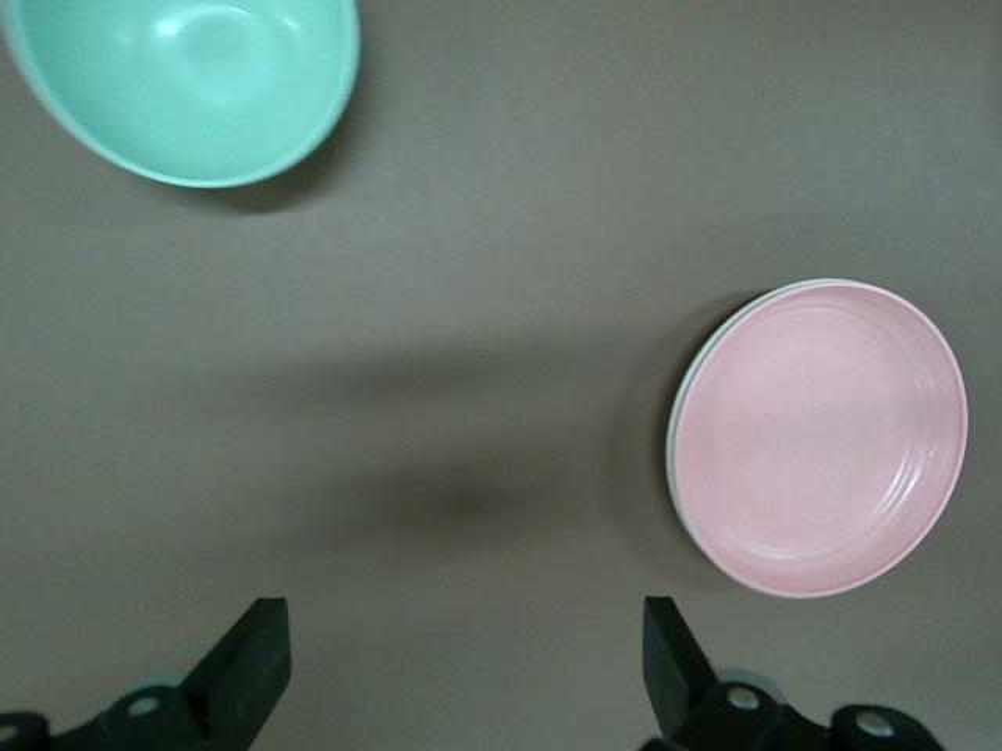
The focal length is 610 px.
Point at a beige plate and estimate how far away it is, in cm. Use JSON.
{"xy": [675, 454], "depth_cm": 36.1}
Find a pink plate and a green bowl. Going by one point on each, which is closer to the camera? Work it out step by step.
Pink plate: pixel (822, 438), depth: about 39.1 cm
Green bowl: pixel (188, 79), depth: about 29.3 cm
Depths: 29.3 < 39.1
Closer to the camera: green bowl
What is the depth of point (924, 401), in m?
0.39
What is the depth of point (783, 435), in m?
0.39
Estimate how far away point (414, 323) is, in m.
0.34
